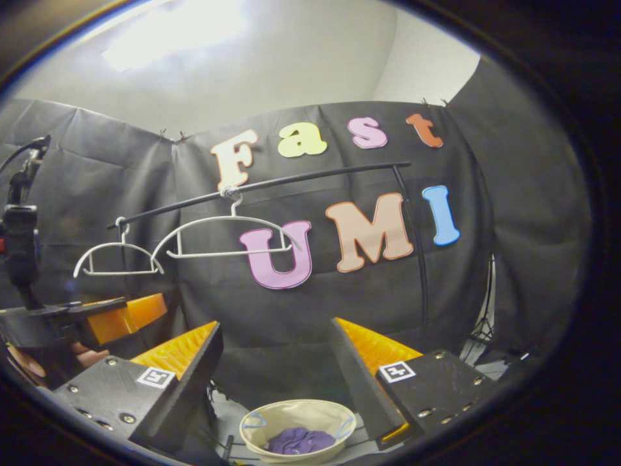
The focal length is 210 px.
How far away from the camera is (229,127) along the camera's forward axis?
96.5cm

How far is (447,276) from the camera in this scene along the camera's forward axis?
777 millimetres

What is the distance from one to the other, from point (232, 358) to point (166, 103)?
2.10 metres

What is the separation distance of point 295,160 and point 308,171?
0.287 ft

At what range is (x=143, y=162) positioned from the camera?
2.256 feet

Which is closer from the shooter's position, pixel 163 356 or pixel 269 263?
pixel 163 356

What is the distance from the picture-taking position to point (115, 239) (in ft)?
1.71

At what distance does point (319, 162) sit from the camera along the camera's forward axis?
35.10 inches

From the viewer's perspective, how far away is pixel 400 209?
81.7 cm

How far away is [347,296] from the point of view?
0.79m

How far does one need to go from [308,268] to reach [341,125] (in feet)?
2.72

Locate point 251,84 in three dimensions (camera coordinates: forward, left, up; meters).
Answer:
(1.265, 0.407, 1.435)

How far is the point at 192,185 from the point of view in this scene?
87.1cm

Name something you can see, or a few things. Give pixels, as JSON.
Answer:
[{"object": "purple garment", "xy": [301, 441]}]

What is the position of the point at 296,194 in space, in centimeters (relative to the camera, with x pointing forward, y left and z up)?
(85.1, 5.5, 18.3)

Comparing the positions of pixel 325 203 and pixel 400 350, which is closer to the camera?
pixel 400 350

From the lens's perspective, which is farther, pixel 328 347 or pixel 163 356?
pixel 328 347

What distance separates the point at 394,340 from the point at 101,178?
4.823 ft
